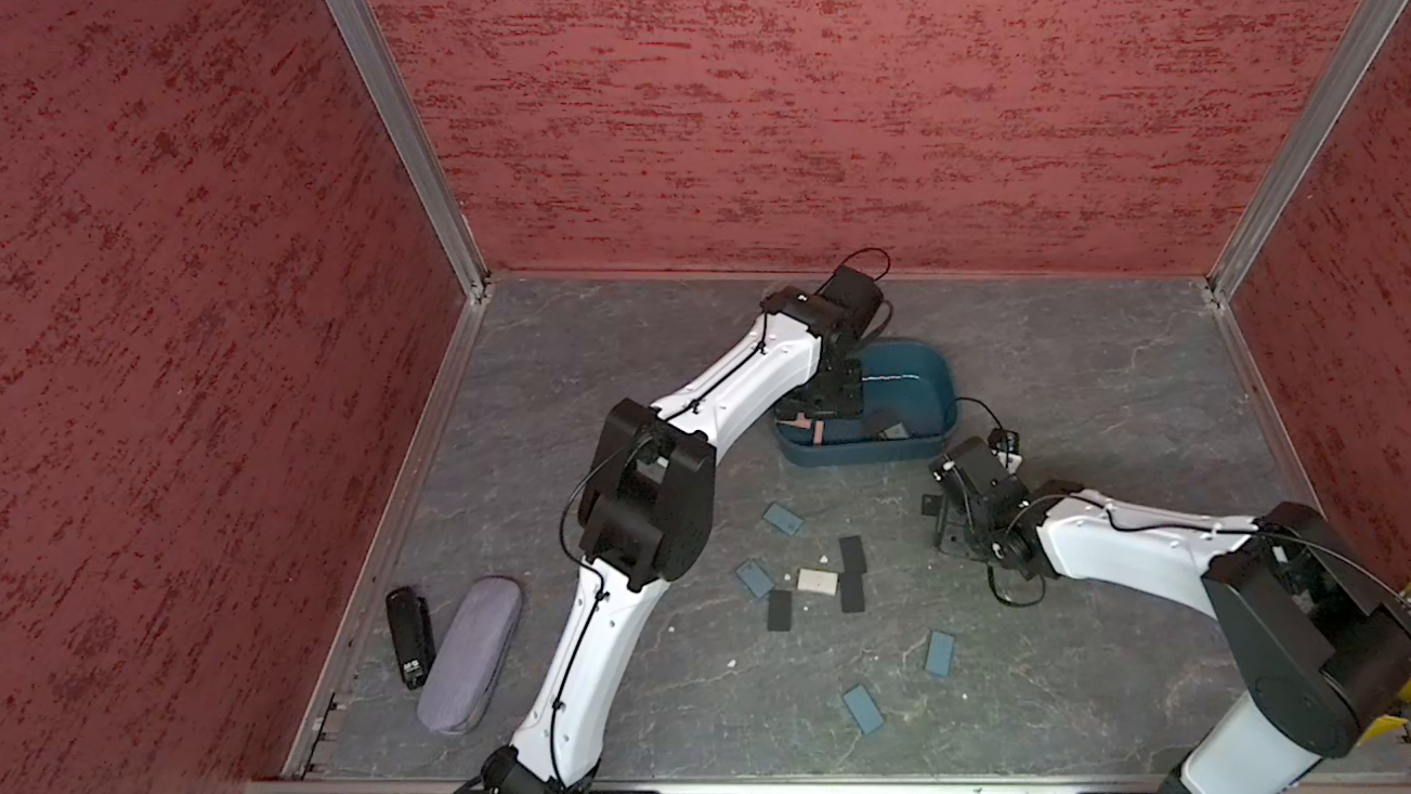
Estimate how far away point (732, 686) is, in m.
0.848
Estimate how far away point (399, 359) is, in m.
1.063
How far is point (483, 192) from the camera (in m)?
1.146
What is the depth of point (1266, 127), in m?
1.054
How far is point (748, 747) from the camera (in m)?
0.809
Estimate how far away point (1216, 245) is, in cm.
122.2
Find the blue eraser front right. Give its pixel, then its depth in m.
(940, 651), 0.867 m
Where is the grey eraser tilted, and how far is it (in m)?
(976, 615), 0.896 m
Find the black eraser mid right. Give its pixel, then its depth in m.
(888, 422), 1.018 m
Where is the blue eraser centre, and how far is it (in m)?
(753, 574), 0.917 m
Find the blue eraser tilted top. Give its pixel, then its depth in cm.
(785, 520), 96.2 cm
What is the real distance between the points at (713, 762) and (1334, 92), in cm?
108.7
